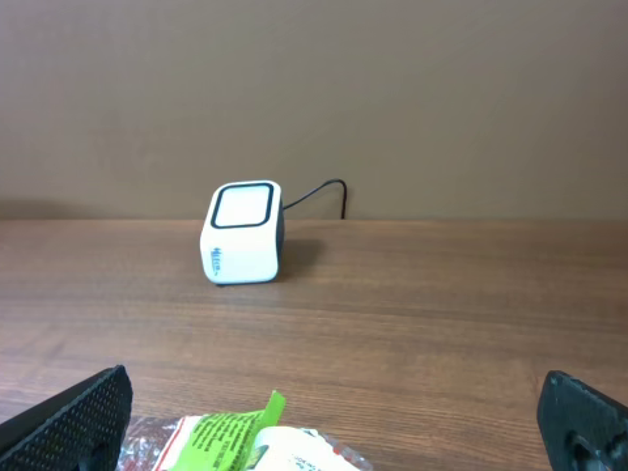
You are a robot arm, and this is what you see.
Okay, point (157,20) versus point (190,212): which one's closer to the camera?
Point (157,20).

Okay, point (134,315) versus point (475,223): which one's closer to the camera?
Point (134,315).

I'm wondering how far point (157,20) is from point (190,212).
Approx. 0.287 m.

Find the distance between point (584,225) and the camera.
Approx. 0.543 m.

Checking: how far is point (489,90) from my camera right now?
Approx. 0.515 m.

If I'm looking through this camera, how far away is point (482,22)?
Approx. 0.482 m.

